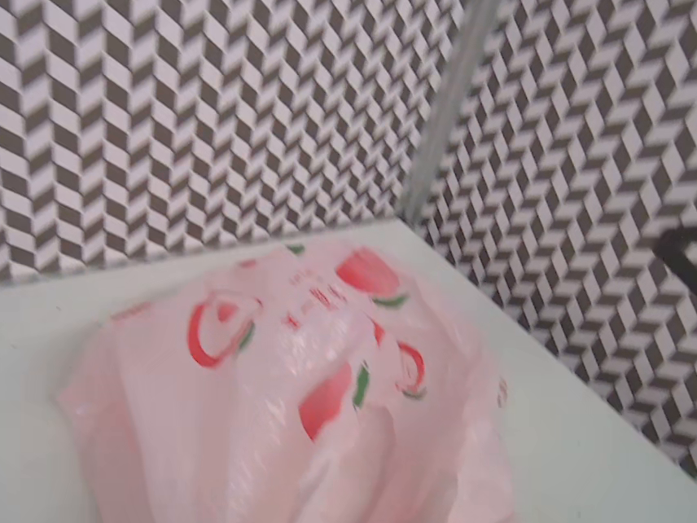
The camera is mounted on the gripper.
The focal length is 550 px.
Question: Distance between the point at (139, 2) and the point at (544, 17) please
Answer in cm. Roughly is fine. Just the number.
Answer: 47

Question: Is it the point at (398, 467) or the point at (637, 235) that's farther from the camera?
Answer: point at (637, 235)

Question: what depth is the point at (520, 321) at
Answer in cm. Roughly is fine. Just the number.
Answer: 79

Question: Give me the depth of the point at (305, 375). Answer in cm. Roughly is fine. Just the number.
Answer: 33

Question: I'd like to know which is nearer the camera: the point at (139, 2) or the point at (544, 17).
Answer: point at (139, 2)

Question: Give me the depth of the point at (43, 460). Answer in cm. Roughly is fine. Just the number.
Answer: 38

